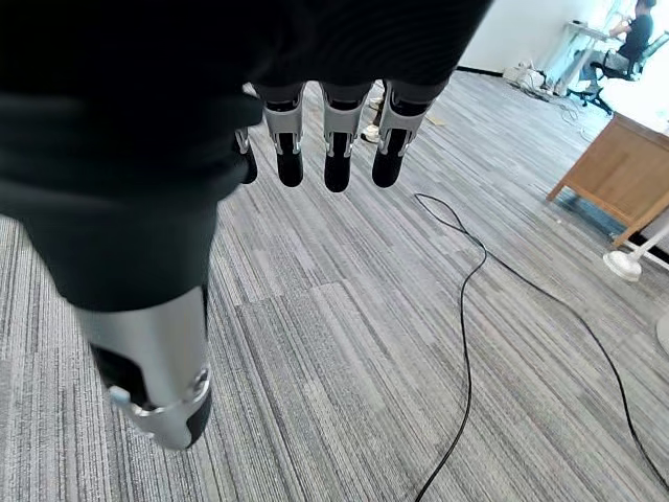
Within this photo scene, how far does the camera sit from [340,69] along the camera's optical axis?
0.077 meters

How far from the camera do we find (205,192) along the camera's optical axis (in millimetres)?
53

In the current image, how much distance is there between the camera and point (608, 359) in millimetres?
982

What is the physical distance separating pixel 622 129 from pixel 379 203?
1339 millimetres

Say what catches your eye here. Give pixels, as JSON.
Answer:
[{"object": "wooden desk", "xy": [618, 173]}]

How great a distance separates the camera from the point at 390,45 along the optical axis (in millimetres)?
73

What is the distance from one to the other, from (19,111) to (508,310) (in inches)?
45.80

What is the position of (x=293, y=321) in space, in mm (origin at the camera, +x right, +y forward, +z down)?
(-63, 816, 135)

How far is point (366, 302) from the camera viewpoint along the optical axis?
0.902m

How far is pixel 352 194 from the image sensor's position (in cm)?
120.6

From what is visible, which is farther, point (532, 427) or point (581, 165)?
point (581, 165)

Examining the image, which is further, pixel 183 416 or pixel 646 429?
pixel 646 429

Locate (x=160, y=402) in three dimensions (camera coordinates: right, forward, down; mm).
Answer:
(-31, 65, 26)

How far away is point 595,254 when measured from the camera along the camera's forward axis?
138.0 centimetres

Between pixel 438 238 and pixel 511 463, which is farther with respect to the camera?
pixel 438 238

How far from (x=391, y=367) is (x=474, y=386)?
0.215 meters

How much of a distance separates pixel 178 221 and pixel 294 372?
2.370 feet

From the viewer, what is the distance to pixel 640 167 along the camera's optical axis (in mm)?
1536
